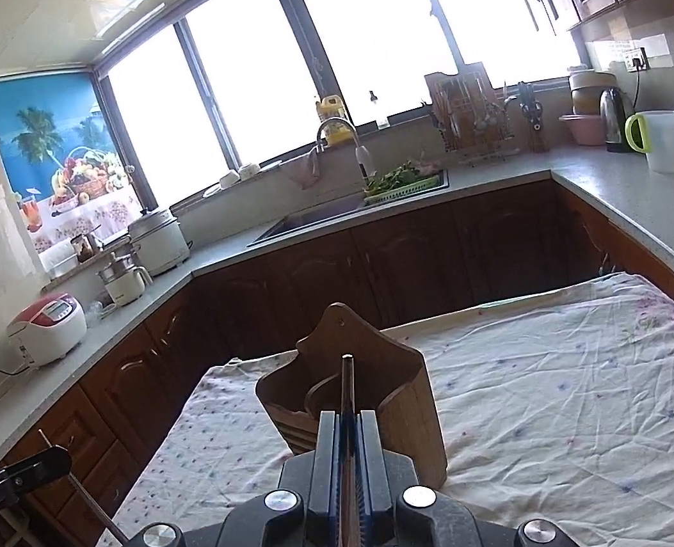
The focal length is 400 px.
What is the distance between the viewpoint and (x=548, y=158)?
4.004 ft

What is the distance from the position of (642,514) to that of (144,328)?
1.430m

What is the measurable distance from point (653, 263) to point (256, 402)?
69.6 cm

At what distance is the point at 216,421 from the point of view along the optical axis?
560 millimetres

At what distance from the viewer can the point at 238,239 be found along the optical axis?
1.836 metres

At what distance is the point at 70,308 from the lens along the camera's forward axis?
1.181 metres

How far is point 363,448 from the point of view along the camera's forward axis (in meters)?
0.097

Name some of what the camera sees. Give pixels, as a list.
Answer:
- sink (335, 214)

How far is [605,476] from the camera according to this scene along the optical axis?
249 millimetres

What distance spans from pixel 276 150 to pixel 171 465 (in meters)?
1.859

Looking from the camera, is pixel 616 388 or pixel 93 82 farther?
pixel 93 82

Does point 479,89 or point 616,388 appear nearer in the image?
point 616,388

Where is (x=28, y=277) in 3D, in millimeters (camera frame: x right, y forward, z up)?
(-1344, 1335, 27)

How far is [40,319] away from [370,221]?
119.6 cm

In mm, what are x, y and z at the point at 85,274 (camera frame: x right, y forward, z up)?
(-1209, 1624, 30)

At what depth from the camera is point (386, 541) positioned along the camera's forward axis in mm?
66

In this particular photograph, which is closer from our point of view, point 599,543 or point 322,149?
point 599,543

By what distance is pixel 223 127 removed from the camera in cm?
207.7
